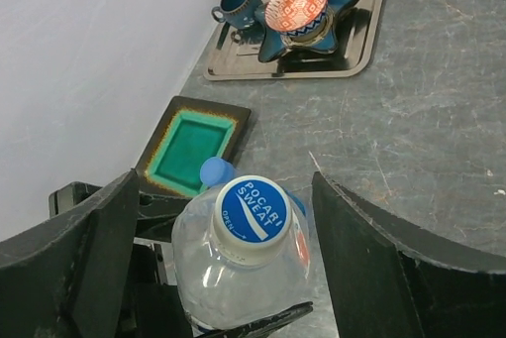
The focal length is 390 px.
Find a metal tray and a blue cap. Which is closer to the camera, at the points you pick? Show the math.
Metal tray: pixel (234, 53), depth ≈ 81.0 cm
Blue cap: pixel (216, 171), depth ≈ 39.8 cm
Compare the depths: 39.8 < 81.0
Answer: blue cap
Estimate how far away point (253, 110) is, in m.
0.71
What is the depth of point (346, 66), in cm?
64.1
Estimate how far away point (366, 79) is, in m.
0.61
